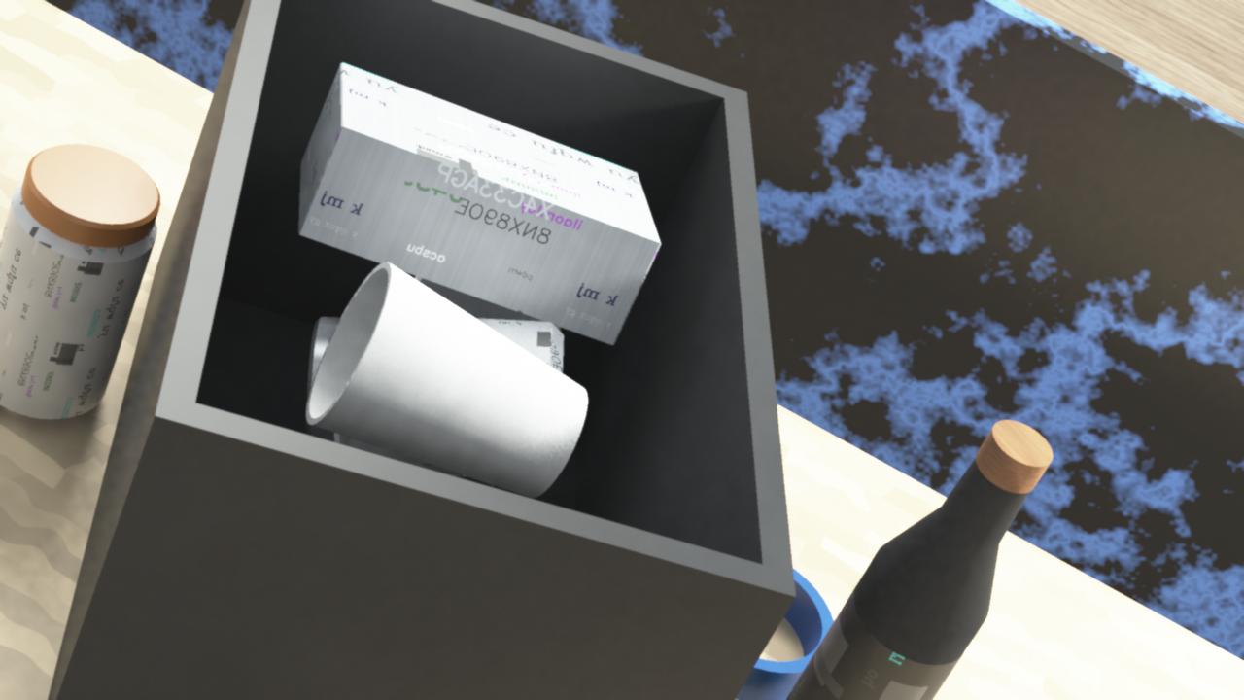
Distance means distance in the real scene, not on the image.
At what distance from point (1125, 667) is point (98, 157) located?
644 mm

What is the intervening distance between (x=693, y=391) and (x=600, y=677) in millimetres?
196

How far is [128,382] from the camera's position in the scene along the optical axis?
47.21 inches

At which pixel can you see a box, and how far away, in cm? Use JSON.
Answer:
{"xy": [475, 205], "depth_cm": 108.5}

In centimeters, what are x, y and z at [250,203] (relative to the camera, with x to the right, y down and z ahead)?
(-19.8, -7.8, 125.9)

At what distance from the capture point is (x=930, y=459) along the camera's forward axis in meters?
1.64

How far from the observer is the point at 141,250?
112.8cm

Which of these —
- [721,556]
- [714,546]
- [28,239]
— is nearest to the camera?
[721,556]

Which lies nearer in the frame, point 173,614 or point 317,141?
point 173,614

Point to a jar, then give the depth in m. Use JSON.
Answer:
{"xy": [71, 276], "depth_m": 1.113}

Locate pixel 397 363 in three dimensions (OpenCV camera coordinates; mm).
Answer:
(-94, 5, 990)

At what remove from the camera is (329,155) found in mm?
1068

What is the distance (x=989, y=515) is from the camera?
1.07 metres

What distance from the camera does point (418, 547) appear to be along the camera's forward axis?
0.92 m

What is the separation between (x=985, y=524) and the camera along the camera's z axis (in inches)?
42.09

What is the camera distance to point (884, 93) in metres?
1.52

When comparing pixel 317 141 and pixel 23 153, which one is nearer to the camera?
pixel 317 141

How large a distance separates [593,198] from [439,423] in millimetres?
168

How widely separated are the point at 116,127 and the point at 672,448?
0.45 meters
